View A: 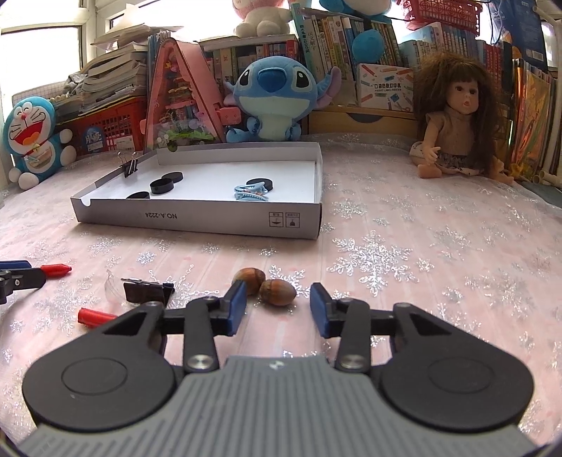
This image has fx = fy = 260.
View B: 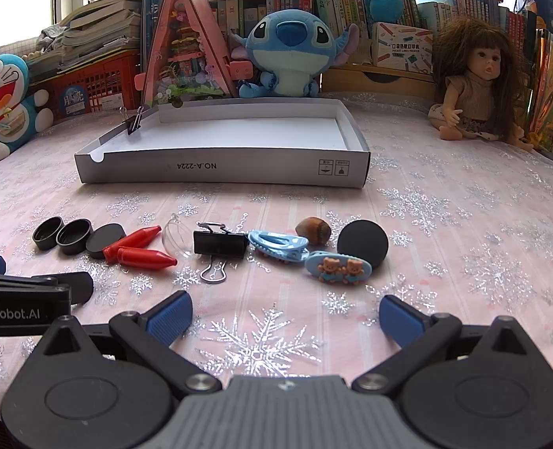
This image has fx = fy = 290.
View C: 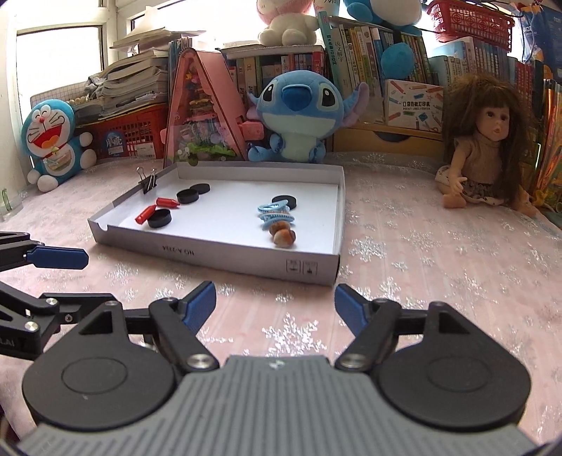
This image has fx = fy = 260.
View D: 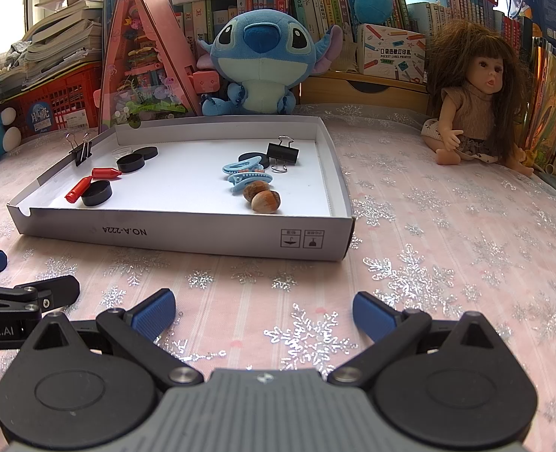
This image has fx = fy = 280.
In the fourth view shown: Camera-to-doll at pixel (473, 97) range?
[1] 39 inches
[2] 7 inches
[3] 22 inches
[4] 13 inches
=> 4
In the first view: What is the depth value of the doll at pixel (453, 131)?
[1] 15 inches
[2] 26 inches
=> 1
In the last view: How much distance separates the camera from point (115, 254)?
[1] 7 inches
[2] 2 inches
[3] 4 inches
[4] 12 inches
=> 1
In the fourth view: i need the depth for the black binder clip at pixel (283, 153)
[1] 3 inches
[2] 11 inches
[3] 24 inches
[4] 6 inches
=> 2
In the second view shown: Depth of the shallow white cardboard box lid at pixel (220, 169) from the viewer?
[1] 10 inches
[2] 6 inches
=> 1
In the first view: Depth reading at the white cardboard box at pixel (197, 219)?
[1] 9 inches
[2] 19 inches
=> 1
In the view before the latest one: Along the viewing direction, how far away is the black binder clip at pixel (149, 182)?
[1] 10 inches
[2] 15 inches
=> 2
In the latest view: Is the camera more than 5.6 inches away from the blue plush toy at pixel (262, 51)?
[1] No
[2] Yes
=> 2
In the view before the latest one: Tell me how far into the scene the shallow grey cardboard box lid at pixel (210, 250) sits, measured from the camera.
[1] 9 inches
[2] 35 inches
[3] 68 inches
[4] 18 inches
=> 1
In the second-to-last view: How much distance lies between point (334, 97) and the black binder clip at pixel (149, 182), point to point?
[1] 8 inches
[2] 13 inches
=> 2
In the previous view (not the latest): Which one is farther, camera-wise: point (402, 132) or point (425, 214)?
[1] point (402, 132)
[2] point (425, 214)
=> 1
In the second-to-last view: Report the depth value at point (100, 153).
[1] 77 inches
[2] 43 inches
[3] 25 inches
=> 3
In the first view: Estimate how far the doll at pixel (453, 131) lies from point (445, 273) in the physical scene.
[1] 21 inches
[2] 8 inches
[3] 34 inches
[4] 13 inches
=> 4
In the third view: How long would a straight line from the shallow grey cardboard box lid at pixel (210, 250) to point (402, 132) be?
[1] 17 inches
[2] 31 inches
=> 1
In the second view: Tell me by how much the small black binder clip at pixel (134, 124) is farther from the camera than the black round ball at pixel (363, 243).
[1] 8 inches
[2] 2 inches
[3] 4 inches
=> 1
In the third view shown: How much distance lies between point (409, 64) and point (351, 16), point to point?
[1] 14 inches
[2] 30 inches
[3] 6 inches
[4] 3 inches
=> 3
